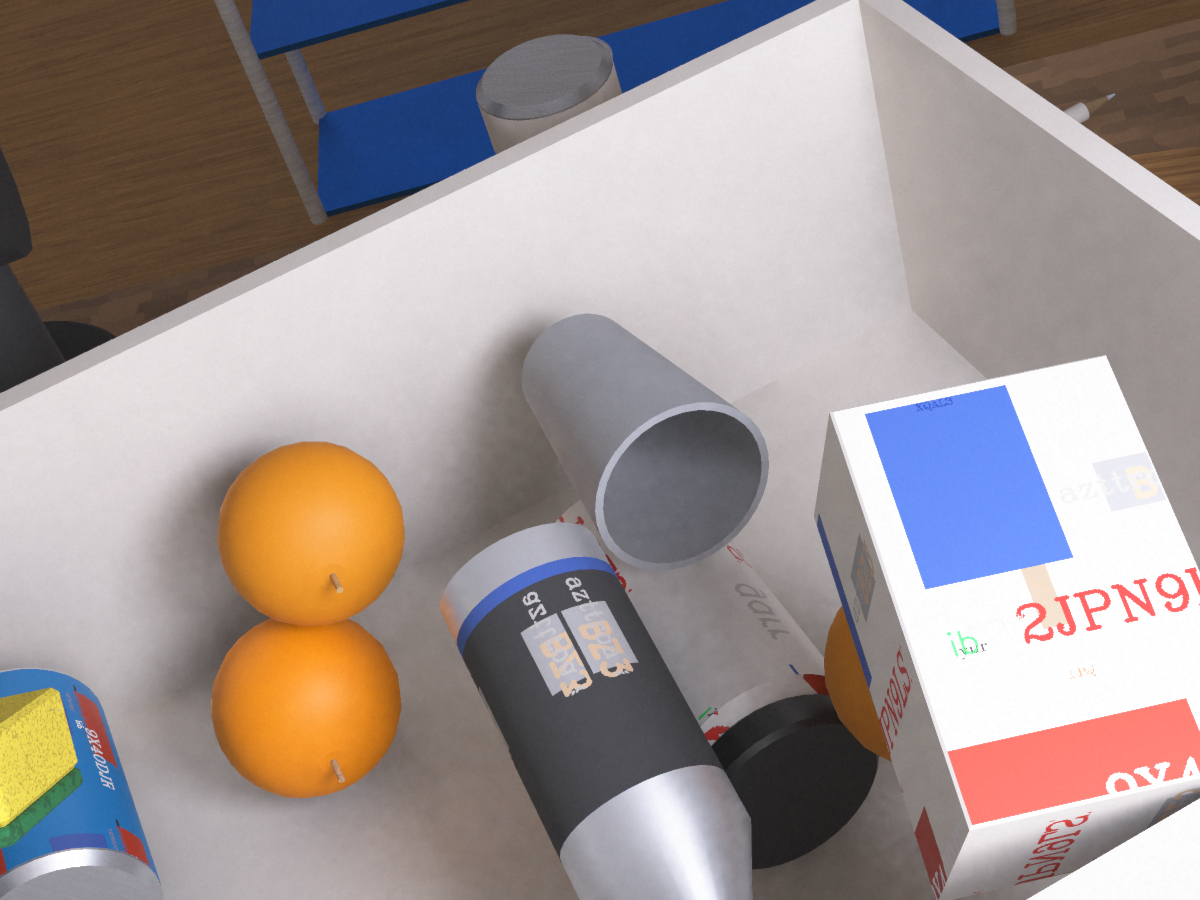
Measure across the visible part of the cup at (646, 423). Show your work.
Physical span ≈ 6.2 cm
Opposite edges: (586, 509), (684, 371)
Apparent span = √((684 - 586)² + (509 - 371)²) = 169 px
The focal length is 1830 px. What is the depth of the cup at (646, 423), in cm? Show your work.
Depth = focal length × physical span / apparent span = 1830 × 6.2 / 169 = 67.1 cm
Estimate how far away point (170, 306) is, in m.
1.01
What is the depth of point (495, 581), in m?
0.61
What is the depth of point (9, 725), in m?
0.56
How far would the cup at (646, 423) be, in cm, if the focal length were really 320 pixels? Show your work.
Depth = focal length × physical span / apparent span = 320 × 6.2 / 169 = 11.7 cm
